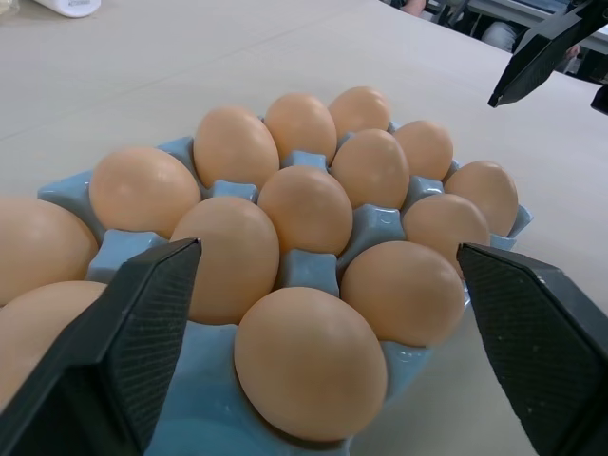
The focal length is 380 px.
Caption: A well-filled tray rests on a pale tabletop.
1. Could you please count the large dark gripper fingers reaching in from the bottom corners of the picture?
There are two large dark gripper fingers.
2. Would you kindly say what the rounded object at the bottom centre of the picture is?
It is a light brown egg.
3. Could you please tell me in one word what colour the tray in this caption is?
Blue
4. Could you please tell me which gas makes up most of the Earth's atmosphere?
Nitrogen makes up most of the Earth's atmosphere.
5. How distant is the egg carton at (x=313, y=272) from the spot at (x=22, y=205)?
I'd say 10.4 cm.
